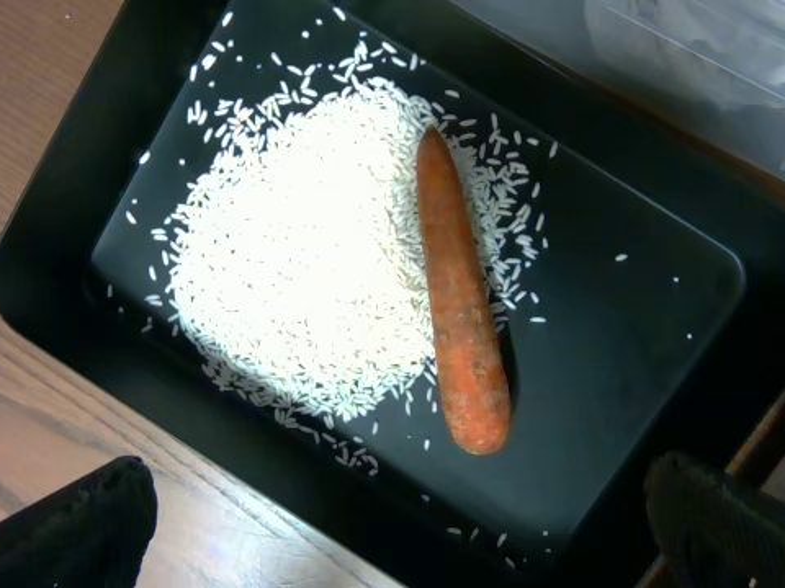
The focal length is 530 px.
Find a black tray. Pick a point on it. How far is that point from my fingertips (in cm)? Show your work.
Where the fingertips would meet: pixel (391, 483), depth ≈ 9.5 cm
Black tray: pixel (633, 391), depth ≈ 22.3 cm
Forward = object depth - fingertip depth = 22.3 - 9.5 = 12.8 cm
Right of the fingertips ≈ 10.1 cm
Down from the fingertips ≈ 0.7 cm
Total distance = sqrt(forward^2 + right^2 + down^2) = sqrt(12.8^2 + 10.1^2 + 0.7^2) = 16.3 cm
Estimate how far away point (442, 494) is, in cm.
23.3
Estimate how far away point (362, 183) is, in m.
0.225
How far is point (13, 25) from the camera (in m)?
0.238
